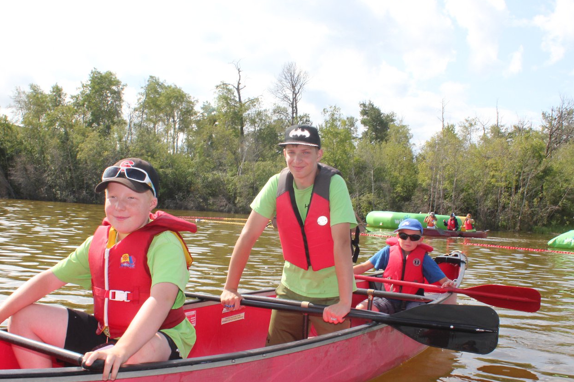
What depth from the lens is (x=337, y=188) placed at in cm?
331

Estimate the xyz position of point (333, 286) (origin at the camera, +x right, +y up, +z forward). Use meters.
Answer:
(0.31, -0.65, 3.52)

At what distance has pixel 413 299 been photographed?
4.77m

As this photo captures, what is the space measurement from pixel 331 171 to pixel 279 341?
4.28ft

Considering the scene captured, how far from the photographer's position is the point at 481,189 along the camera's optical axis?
107 feet

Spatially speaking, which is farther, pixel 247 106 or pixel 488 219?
pixel 247 106

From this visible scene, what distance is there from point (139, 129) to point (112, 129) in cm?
190

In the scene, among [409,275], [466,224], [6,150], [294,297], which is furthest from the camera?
[6,150]

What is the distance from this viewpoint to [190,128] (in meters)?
47.4

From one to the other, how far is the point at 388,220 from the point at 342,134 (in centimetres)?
1565

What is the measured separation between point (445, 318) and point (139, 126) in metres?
42.3

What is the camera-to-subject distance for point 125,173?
2.57 m

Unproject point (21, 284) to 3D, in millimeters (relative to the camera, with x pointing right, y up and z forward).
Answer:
(-3286, -1156, 6488)

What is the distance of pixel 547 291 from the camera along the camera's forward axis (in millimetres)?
8801

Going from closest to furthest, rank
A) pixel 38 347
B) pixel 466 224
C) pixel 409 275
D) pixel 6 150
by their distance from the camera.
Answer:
1. pixel 38 347
2. pixel 409 275
3. pixel 466 224
4. pixel 6 150

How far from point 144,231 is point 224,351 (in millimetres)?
2087

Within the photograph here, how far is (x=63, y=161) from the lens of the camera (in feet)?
121

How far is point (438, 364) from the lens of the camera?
16.3 ft

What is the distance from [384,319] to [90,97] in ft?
155

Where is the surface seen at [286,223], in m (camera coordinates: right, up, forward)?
(0.00, -0.21, 3.46)

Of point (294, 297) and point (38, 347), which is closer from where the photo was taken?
point (38, 347)

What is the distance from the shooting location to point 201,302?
4.14m

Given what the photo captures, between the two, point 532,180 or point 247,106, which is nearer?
point 532,180
